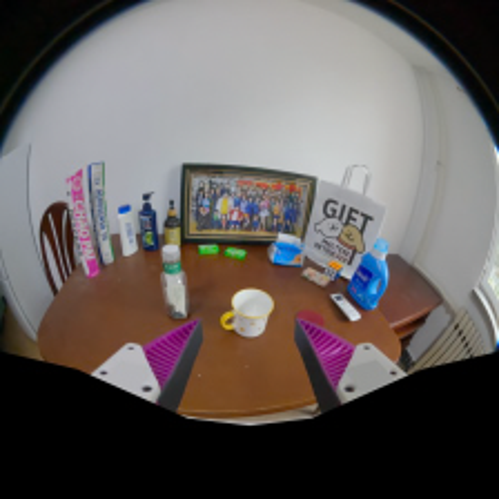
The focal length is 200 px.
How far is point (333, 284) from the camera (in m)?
0.697
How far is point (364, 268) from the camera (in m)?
0.576
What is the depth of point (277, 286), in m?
0.653
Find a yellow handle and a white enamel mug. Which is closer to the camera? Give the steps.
Yellow handle: at (228, 315), depth ≈ 42.2 cm
White enamel mug: at (252, 308), depth ≈ 48.6 cm
Compare the depths: 42.2 < 48.6
Closer to the camera: yellow handle
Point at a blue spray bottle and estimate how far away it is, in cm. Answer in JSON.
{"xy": [368, 284], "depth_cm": 55.7}
